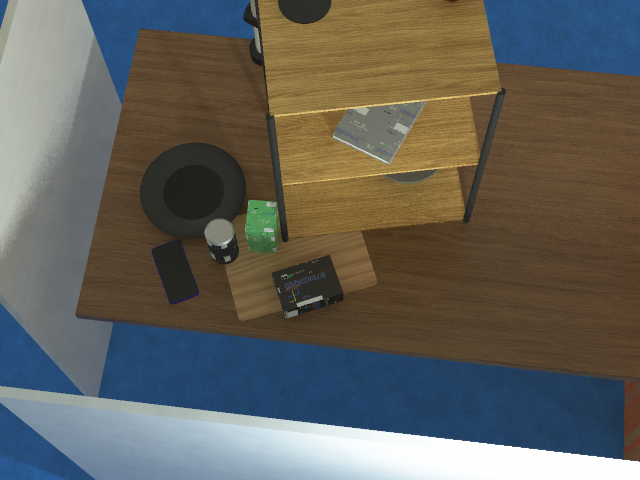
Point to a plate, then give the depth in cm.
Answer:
(192, 189), 247.8 cm

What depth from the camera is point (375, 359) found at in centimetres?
318.9

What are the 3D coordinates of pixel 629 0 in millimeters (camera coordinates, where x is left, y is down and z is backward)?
(-1087, -841, -3675)

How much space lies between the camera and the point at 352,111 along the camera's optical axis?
7.240 ft

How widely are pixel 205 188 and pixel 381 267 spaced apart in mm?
459

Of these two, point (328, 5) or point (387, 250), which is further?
point (387, 250)

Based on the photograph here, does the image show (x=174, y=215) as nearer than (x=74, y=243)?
Yes

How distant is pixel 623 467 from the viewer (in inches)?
73.25

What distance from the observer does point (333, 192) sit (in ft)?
8.09

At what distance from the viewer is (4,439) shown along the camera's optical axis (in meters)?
3.11

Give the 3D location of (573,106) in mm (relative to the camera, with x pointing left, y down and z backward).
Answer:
(-618, -326, -2552)

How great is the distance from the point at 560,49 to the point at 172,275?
183.5cm

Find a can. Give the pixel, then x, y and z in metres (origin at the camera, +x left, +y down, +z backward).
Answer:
[222, 241], at (0.214, 0.003, -2.297)

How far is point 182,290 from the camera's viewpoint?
7.797 ft

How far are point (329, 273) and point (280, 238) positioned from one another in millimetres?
166

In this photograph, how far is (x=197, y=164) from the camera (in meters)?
2.50

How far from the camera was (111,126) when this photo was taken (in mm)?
2990

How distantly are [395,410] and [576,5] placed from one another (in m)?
1.59

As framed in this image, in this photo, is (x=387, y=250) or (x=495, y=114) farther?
(x=387, y=250)
